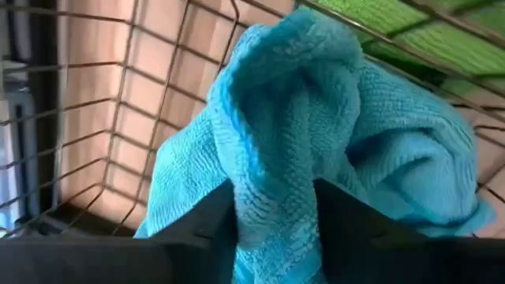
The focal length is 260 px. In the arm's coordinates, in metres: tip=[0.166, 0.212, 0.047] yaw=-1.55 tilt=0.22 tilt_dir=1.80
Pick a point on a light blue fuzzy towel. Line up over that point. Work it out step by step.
Light blue fuzzy towel: pixel (316, 158)
Spot straight below the gripper: (277, 188)
Offset right in the picture: about 0.014 m
Offset up in the picture: about 0.020 m
Picture right, in the arm's axes = (cos(yaw), sin(yaw)) = (cos(-1.55), sin(-1.55)) = (0.021, -1.000)
Picture up, in the arm's axes = (-sin(yaw), cos(yaw)) = (1.000, 0.021)
Move = offset right * picture right + offset up * picture up = 0.014 * (0.021, -1.000) + 0.020 * (1.000, 0.021) = (0.020, -0.014) m
New position = tip + move = (0.166, 0.212) + (0.020, -0.014) = (0.186, 0.198) m
Length of the move = sqrt(0.020^2 + (-0.014)^2) = 0.024 m
Already lined up (within 0.02 m)? 0.024 >= 0.02, so no
